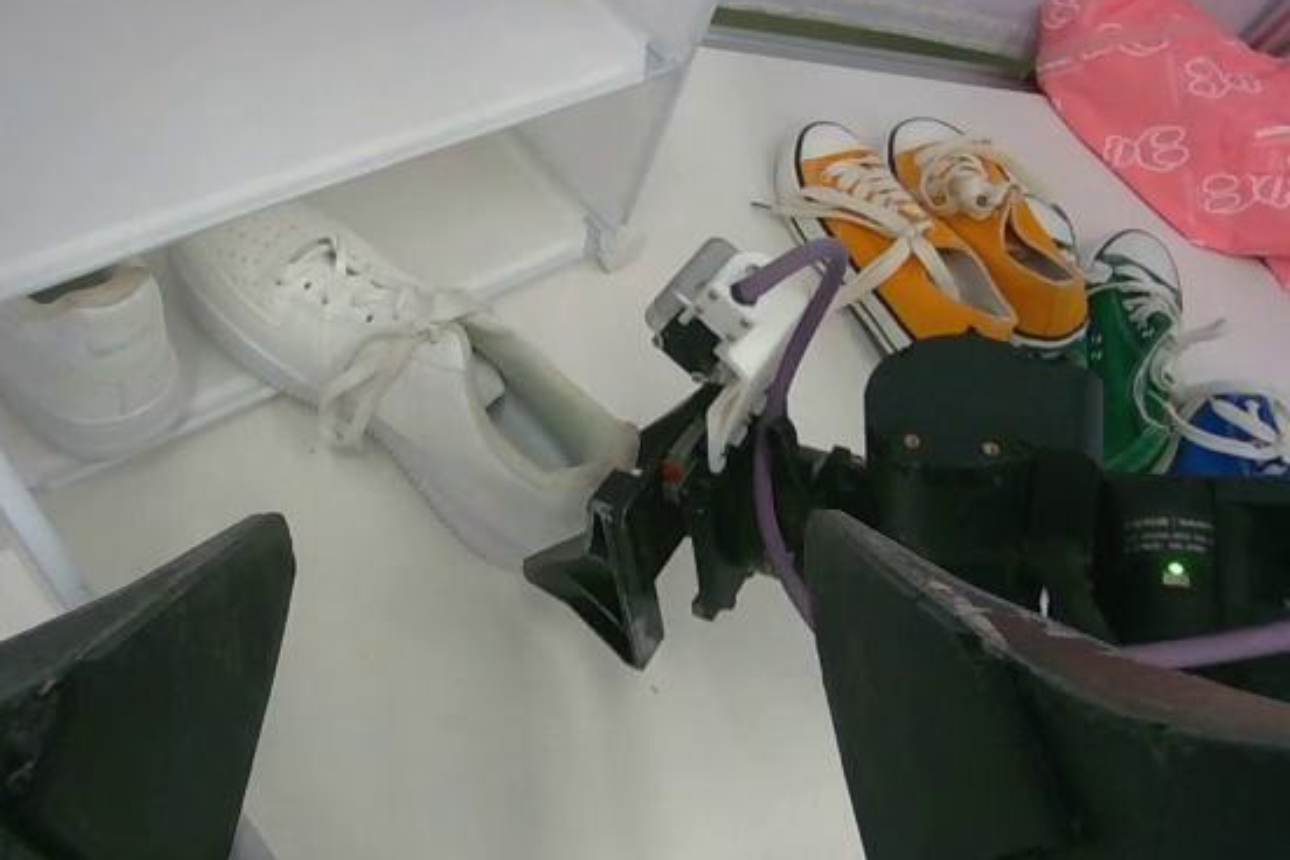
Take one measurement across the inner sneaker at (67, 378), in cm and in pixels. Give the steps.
Actual size ≈ 9.0 cm
Endpoints: (5, 398), (177, 343)
Size in pixels = √((177 - 5)² + (398 - 343)²) = 181 px
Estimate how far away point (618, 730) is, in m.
0.475
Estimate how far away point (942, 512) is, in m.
0.280
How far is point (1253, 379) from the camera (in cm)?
74.0
